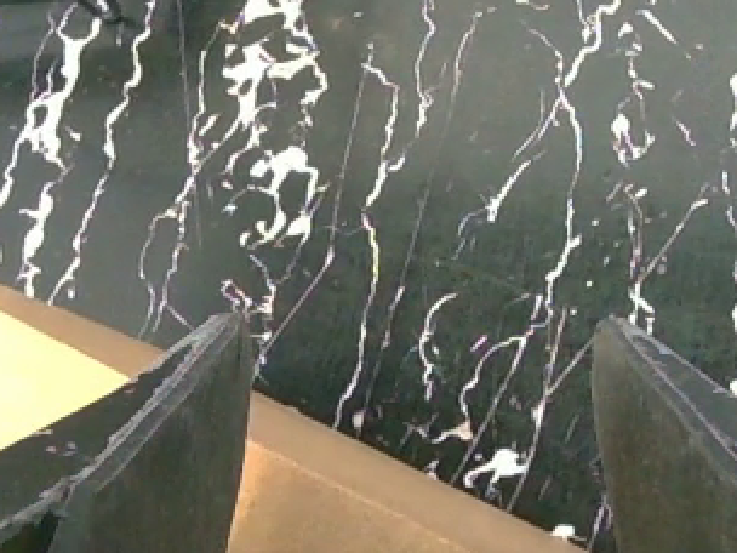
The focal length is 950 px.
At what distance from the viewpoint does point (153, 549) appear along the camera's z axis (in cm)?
10.1

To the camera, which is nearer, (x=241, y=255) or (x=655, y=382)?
(x=655, y=382)

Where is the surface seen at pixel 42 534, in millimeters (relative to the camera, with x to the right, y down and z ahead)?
(-25, 20, 75)

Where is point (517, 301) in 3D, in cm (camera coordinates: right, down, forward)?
(5.4, 0.9, 34.1)

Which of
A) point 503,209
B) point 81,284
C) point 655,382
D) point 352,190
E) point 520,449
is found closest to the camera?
point 655,382

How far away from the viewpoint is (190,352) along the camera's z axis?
129 mm

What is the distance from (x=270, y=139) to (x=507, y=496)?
0.176m

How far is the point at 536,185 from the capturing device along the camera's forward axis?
35.2 cm

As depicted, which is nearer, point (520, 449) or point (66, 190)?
point (520, 449)

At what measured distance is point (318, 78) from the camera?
1.315ft

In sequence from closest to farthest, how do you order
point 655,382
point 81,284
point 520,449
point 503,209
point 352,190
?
point 655,382 → point 520,449 → point 503,209 → point 352,190 → point 81,284

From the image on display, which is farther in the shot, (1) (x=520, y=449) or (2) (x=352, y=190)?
(2) (x=352, y=190)

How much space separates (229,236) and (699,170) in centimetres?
18.6

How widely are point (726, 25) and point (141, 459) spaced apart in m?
0.315

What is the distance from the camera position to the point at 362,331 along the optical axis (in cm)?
35.8

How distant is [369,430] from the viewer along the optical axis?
34.5cm

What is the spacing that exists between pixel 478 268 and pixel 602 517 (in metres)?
0.098

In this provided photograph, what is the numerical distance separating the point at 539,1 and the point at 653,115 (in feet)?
0.233

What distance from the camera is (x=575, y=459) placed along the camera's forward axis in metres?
0.317

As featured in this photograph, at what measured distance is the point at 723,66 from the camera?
341mm

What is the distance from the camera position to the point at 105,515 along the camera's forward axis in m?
0.087

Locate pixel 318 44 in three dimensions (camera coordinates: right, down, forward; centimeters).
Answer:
(-2.1, -10.0, 40.7)

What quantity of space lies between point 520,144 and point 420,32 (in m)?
0.070
